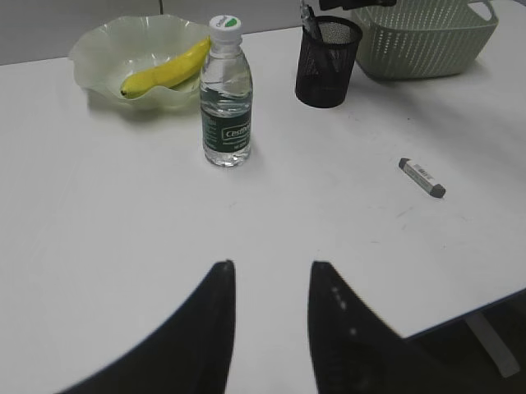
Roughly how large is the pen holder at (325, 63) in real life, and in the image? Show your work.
Physical size ~ 12.4 cm
Edge pixels: (322, 107), (334, 17)
Size in the image = sqrt((334 - 322)**2 + (107 - 17)**2) = 91 px
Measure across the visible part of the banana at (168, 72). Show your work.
Physical size ~ 3.2 cm
Edge pixels: (164, 63), (174, 84)
Size in the image = sqrt((174 - 164)**2 + (84 - 63)**2) = 23 px
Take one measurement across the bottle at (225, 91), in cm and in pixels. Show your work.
Physical size ~ 5.4 cm
Edge pixels: (200, 91), (251, 91)
Size in the image = 251 - 200 = 51 px
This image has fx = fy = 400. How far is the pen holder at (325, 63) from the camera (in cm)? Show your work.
Distance from the camera = focal length * physical size / size in the image = 400 * 12.4 / 91 = 54.5 cm
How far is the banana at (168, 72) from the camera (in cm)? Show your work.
Distance from the camera = focal length * physical size / size in the image = 400 * 3.2 / 23 = 55.7 cm
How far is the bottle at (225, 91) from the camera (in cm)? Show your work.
Distance from the camera = focal length * physical size / size in the image = 400 * 5.4 / 51 = 42.4 cm
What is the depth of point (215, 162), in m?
0.49
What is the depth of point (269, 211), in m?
0.46
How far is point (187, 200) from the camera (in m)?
0.46
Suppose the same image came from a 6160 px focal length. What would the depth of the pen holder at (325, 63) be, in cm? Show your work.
Distance from the camera = focal length * physical size / size in the image = 6160 * 12.4 / 91 = 839.4 cm
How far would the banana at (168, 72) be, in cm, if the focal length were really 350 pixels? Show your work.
Distance from the camera = focal length * physical size / size in the image = 350 * 3.2 / 23 = 48.7 cm
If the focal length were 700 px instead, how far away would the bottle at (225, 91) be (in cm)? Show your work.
Distance from the camera = focal length * physical size / size in the image = 700 * 5.4 / 51 = 74.1 cm
